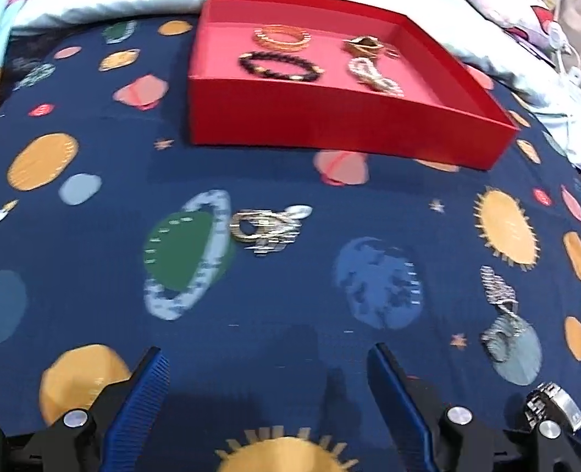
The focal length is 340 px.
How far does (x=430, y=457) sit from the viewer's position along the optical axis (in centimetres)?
6.1

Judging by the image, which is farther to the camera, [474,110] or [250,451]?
[474,110]

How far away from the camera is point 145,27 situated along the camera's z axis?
308mm

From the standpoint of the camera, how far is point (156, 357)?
100 millimetres

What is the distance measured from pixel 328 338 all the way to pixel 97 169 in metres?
0.164

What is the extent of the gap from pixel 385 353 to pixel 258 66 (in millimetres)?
248

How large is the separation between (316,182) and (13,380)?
0.197m

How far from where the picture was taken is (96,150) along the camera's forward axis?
0.620 feet

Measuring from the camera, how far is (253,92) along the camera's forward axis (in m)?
0.174

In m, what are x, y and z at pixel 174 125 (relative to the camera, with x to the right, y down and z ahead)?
(-0.077, -0.076, 0.212)

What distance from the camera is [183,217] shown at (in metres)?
0.171

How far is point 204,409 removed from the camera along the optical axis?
0.121 m

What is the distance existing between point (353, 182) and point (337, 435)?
0.479 feet

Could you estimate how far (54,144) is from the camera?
0.614ft

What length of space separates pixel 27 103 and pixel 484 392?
39.4cm

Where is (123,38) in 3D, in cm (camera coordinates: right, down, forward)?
(-17.4, -21.8, 28.8)

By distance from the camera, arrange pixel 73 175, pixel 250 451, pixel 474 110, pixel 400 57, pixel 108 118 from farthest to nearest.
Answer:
pixel 400 57 → pixel 474 110 → pixel 108 118 → pixel 73 175 → pixel 250 451

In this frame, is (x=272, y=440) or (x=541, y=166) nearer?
(x=272, y=440)

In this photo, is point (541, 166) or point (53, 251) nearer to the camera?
point (53, 251)

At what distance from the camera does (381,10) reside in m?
0.338

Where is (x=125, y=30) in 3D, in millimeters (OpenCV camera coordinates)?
(-182, -240, 300)

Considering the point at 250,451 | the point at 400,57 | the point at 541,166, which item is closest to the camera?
the point at 250,451

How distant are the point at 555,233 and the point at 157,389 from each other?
32.2 centimetres
